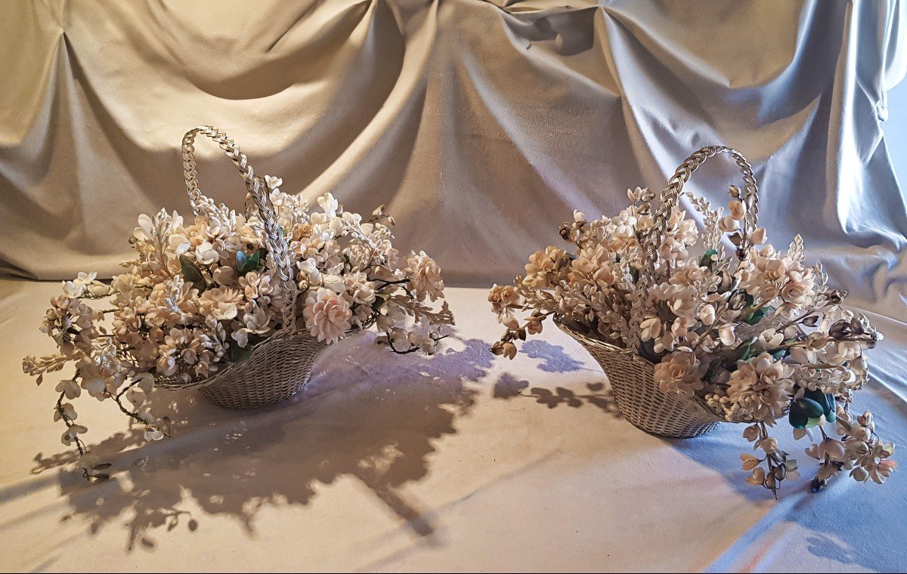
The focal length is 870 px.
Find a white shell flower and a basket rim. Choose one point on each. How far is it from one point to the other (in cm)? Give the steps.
White shell flower: at (326, 315), depth ≈ 70.0 cm
Basket rim: at (254, 355), depth ≈ 71.5 cm
Gap in the image plane ≈ 7.0 cm
Depth gap = 71.5 − 70.0 = 1.5 cm
Total distance = √(gap in the image plane² + depth gap²) = √(7.0² + 1.5²) = 7.2 cm
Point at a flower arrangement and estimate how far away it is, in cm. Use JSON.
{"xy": [230, 299], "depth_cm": 69.3}
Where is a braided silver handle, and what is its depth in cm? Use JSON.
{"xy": [258, 203], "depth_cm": 67.5}
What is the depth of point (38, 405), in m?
0.820
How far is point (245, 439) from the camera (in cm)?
76.4
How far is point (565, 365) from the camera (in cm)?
90.8
